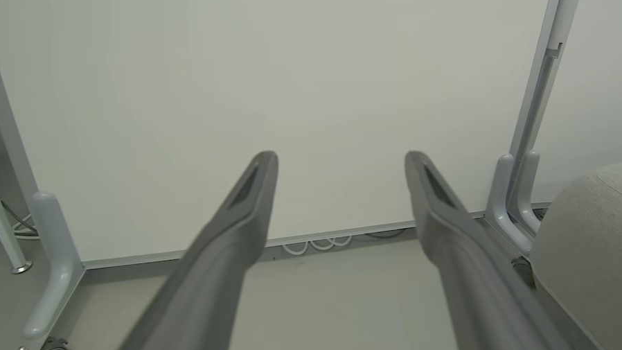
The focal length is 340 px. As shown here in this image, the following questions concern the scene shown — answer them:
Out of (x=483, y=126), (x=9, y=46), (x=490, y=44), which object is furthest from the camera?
(x=483, y=126)

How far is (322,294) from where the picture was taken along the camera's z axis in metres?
0.743

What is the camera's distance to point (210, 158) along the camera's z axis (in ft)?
2.156

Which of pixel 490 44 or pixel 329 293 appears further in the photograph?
pixel 329 293

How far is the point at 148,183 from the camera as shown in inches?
26.21

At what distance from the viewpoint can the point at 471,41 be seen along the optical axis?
0.606m

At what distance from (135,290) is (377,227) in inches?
20.92

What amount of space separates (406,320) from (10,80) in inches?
31.21

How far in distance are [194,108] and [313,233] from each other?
0.369 meters

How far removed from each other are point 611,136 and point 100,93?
113.9cm

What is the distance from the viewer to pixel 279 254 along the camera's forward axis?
0.851 metres

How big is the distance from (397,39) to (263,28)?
24.0cm

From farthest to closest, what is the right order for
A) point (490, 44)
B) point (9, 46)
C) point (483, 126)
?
point (483, 126) > point (490, 44) > point (9, 46)

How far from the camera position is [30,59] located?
1.757 ft

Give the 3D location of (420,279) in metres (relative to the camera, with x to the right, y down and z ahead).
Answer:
(0.245, 0.234, 0.767)

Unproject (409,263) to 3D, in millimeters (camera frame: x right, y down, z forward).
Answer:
(230, 209, 808)

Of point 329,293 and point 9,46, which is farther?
point 329,293

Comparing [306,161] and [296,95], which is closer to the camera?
[296,95]

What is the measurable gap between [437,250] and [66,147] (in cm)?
69.7

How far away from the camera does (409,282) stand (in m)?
0.762

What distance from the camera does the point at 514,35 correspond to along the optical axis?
612 mm

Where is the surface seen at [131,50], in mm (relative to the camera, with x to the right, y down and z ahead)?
(-283, -196, 546)

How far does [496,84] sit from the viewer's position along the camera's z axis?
661 mm
